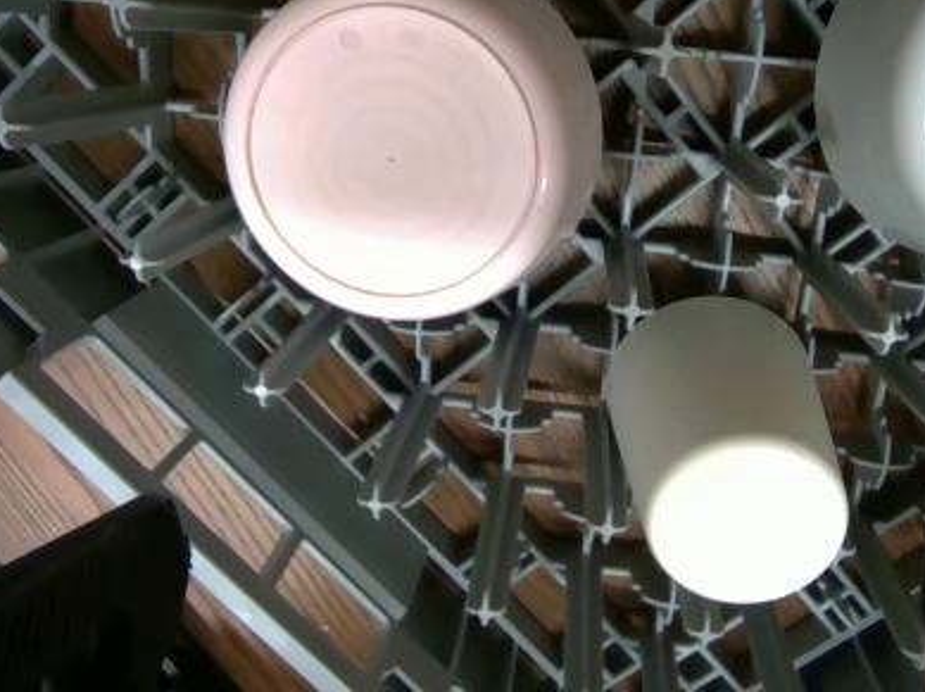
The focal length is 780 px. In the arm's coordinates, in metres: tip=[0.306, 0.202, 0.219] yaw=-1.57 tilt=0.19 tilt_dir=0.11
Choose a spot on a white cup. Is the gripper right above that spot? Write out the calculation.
White cup: at (716, 417)
Spot straight below the gripper: (566, 252)
Gap right in the picture: about 0.043 m
Gap up in the picture: about -0.039 m
Picture right, in the arm's axes = (cos(yaw), sin(yaw)) = (cos(-1.57), sin(-1.57)) = (0.001, -1.000)
Picture up, in the arm's axes = (-sin(yaw), cos(yaw)) = (1.000, 0.001)
Move = gap right * picture right + gap up * picture up = 0.043 * (0.001, -1.000) + (-0.039) * (1.000, 0.001) = (-0.039, -0.043) m
Goal = tip + move = (0.306, 0.202) + (-0.039, -0.043) = (0.267, 0.159) m
Length of the move = sqrt((-0.039)^2 + (-0.043)^2) = 0.058 m
Lined up (within 0.02 m)? 0.058 >= 0.02, so no
